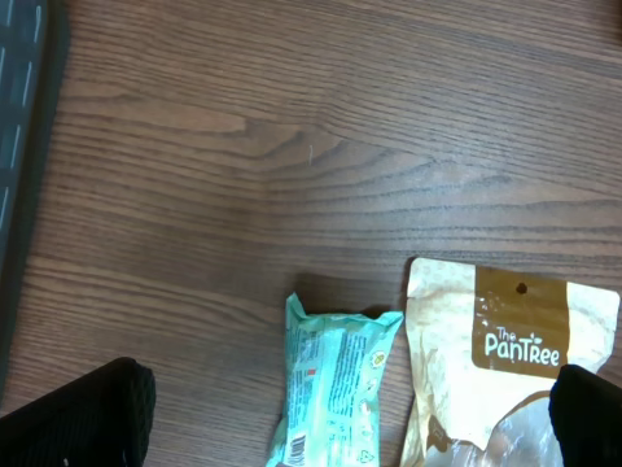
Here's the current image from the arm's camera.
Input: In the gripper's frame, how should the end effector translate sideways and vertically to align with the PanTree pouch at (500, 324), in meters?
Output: Go 0.100 meters to the right and 0.101 meters down.
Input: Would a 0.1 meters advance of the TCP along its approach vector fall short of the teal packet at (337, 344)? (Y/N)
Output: Y.
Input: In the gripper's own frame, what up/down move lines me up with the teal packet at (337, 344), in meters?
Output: The up/down offset of the teal packet at (337, 344) from the tool axis, in the gripper's own frame, is 0.108 meters down.
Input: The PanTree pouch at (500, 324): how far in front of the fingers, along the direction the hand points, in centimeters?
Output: Approximately 15.0 centimeters.
